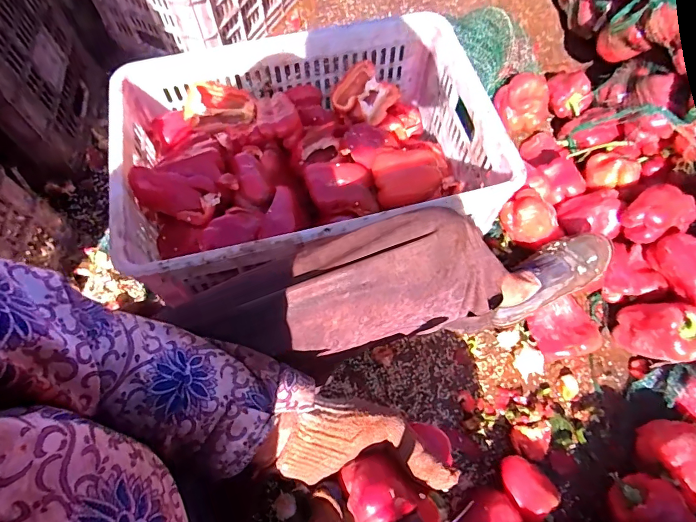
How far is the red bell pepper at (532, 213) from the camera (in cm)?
72.4
